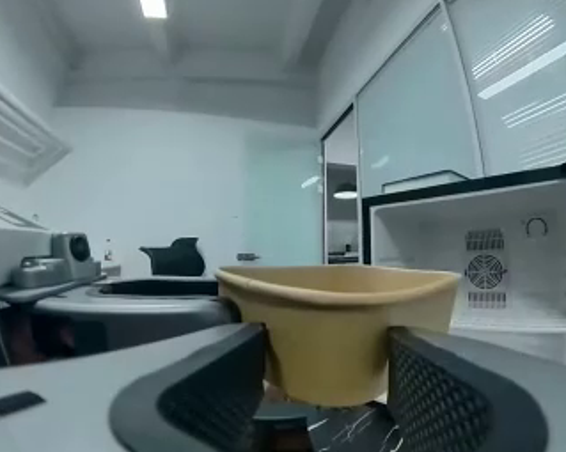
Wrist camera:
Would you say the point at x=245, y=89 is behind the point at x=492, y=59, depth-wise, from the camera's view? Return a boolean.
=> True
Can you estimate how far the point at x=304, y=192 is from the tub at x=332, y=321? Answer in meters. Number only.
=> 2.775
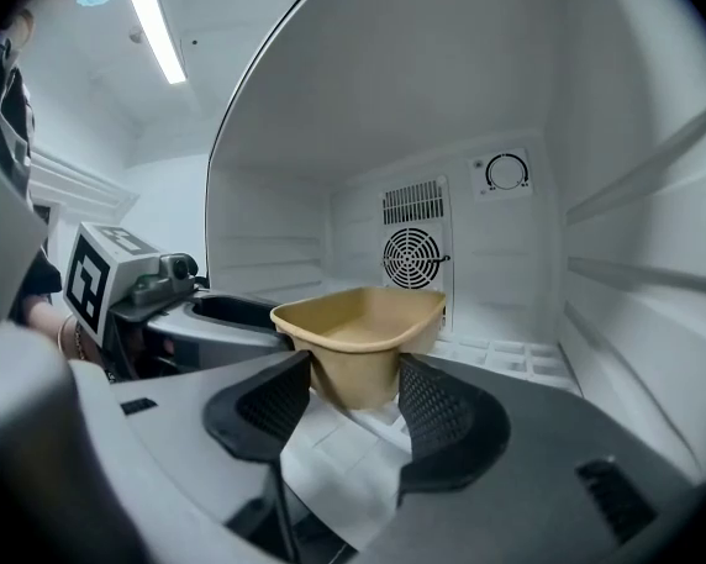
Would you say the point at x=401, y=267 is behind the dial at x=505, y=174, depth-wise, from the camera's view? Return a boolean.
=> True
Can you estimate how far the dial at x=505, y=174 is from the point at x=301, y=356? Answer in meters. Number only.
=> 0.248
